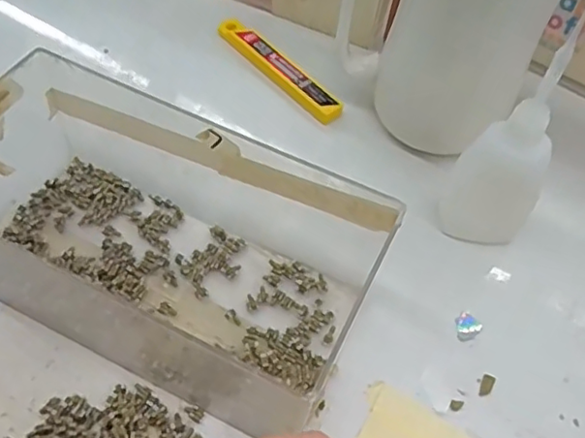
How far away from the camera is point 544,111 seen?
25.9 centimetres

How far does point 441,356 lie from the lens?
0.910ft

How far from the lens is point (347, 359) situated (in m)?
0.271

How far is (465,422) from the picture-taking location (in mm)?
259

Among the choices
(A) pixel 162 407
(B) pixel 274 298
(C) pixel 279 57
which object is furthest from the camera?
(C) pixel 279 57

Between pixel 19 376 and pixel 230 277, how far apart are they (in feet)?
0.324

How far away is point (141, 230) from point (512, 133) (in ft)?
0.584

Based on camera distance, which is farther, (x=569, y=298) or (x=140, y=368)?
(x=569, y=298)

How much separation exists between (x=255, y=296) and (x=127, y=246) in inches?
2.62

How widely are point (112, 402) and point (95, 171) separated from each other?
12.2 centimetres

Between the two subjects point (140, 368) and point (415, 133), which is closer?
point (140, 368)

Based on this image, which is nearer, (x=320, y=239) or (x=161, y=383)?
(x=161, y=383)

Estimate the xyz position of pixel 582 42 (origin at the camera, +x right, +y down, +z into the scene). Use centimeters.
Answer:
(17.5, -10.7, 36.9)

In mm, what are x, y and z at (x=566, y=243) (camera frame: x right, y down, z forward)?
(143, 13, 318)

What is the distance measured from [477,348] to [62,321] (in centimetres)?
18.3

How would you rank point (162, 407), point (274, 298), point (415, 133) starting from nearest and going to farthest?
point (162, 407), point (274, 298), point (415, 133)

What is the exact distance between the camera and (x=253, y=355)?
0.862 ft

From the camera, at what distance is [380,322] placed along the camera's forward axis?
28.4 centimetres

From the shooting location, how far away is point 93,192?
1.009 feet

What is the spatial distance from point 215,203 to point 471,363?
0.146 metres

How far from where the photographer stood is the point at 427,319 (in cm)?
28.8

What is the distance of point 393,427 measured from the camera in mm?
255

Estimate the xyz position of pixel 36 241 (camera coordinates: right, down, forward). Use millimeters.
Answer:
(-121, 11, 289)
